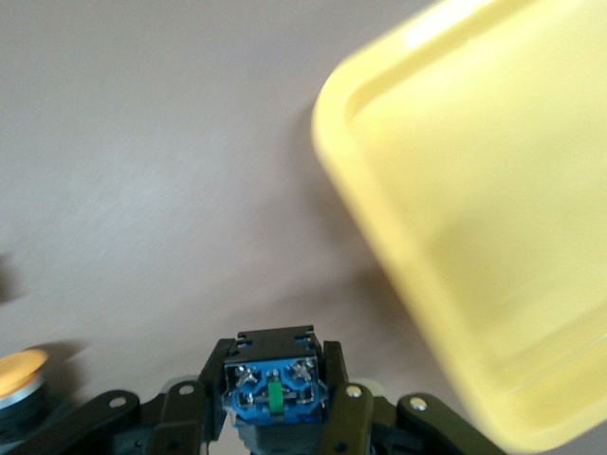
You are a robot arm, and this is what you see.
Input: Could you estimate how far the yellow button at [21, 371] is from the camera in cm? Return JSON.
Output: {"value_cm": 20.5}
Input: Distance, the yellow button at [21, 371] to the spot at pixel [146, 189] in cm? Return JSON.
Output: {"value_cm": 12.3}
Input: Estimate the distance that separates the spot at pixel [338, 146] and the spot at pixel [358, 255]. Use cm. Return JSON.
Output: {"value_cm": 7.4}
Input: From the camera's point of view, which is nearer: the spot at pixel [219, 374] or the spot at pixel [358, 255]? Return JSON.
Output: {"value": "spot at pixel [219, 374]"}
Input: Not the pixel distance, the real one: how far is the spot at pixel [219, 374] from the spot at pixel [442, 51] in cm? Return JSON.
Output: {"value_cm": 20.9}
